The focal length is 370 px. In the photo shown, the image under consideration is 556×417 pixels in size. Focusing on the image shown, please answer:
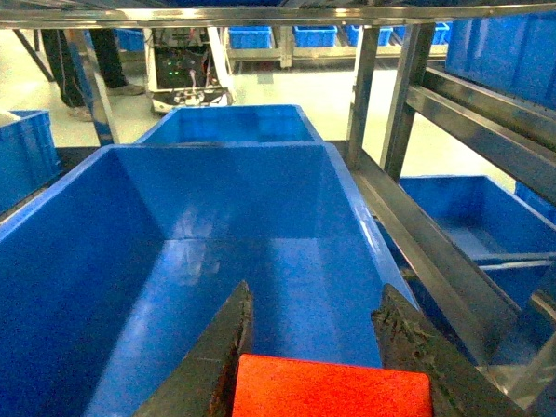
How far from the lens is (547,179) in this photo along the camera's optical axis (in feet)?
1.494

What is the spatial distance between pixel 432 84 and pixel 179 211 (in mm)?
638

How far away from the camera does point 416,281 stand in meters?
0.586

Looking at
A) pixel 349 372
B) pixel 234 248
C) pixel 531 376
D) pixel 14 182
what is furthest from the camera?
pixel 14 182

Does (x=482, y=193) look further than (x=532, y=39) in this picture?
Yes

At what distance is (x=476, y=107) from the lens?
27.06 inches

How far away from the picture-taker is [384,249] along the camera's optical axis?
316mm

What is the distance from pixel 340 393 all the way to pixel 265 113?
3.159 feet

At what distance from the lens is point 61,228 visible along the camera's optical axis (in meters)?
0.428

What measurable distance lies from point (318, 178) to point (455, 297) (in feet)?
0.861

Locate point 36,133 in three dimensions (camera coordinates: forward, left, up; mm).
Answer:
(912, 588, 183)

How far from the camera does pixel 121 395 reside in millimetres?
387

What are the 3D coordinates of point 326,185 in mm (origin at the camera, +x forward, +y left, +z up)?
(553, -73, 34)

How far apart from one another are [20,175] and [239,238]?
1.887 feet

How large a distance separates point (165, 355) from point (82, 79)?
28.19 inches

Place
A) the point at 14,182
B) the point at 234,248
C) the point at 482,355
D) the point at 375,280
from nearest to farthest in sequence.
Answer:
the point at 375,280 < the point at 482,355 < the point at 234,248 < the point at 14,182

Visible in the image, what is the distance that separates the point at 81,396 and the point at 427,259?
0.512 meters

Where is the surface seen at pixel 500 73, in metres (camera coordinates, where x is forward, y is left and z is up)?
(0.762, -0.460, 0.279)

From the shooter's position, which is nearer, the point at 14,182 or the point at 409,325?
the point at 409,325

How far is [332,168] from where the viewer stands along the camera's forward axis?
19.84 inches

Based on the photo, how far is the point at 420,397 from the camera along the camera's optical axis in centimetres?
7.4

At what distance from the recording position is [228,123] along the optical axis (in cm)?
98.2
